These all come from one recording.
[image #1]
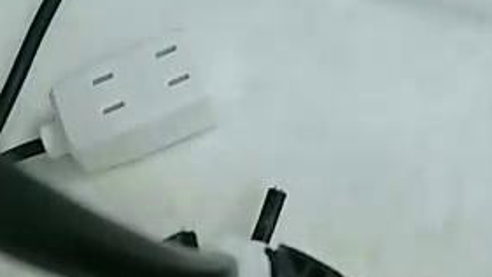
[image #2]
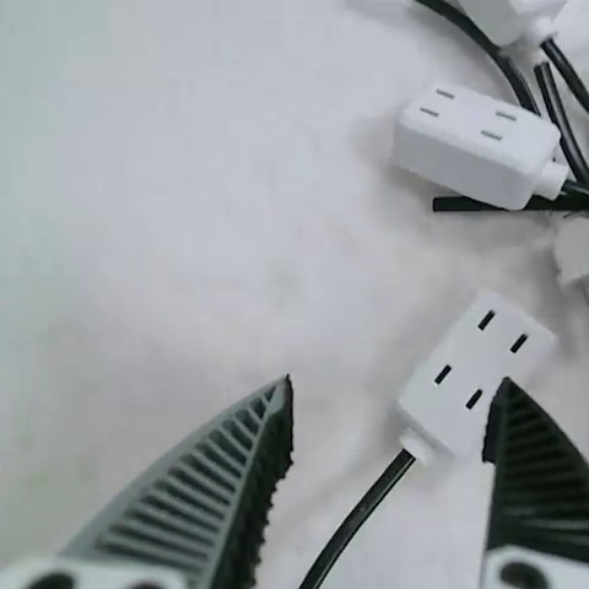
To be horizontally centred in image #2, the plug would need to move left.
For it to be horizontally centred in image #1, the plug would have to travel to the right.
